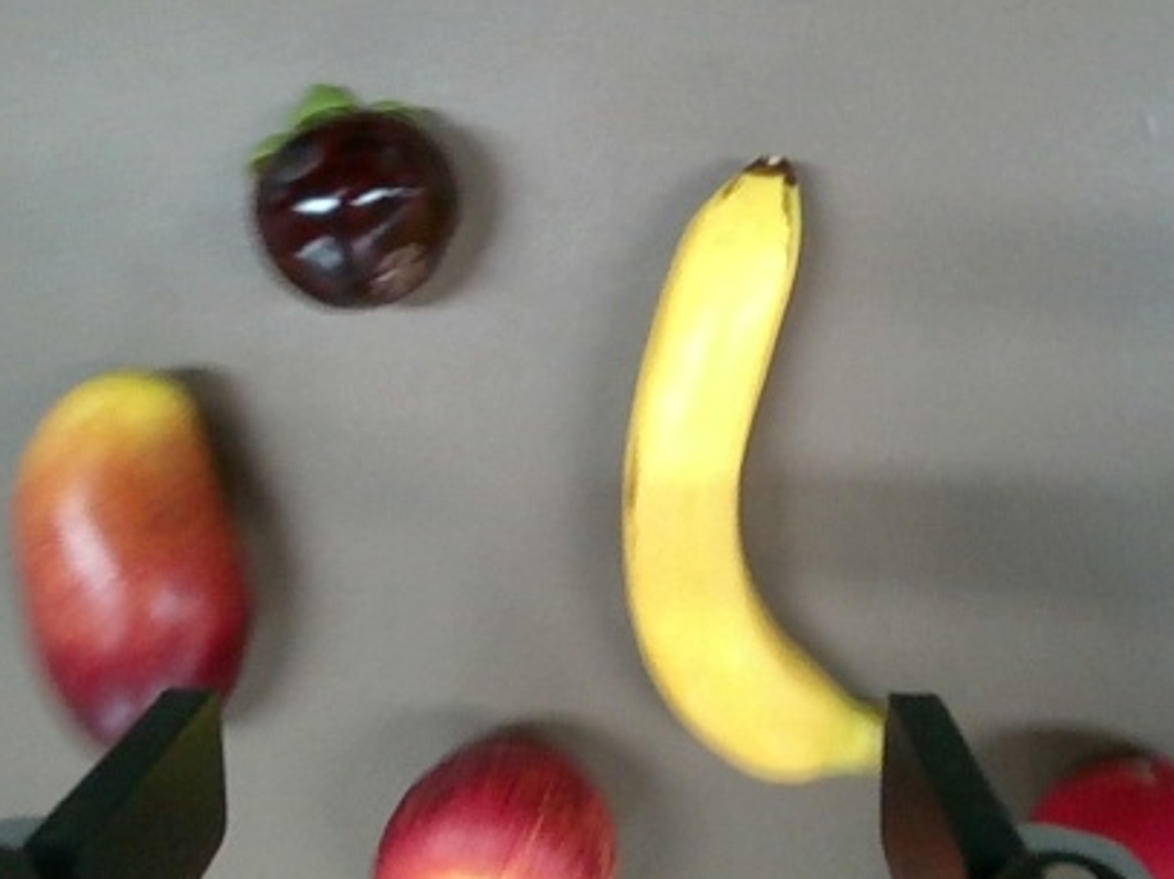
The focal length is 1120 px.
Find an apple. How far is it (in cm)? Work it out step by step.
Position in the image: (501, 848)
Endpoints: (374, 868), (614, 868)
Size in pixels = 614 - 374 = 240 px
Real size ~ 6.9 cm
Depth = focal length * real size / size in pixels = 1120 * 6.9 / 240 = 32.2 cm
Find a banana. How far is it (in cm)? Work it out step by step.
Position in the image: (733, 675)
Endpoints: (687, 228), (773, 780)
Size in pixels = sqrt((773 - 687)**2 + (780 - 228)**2) = 559 px
Real size ~ 16.5 cm
Depth = focal length * real size / size in pixels = 1120 * 16.5 / 559 = 33.1 cm
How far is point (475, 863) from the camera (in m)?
0.312
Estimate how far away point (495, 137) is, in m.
0.352
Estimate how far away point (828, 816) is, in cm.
36.1
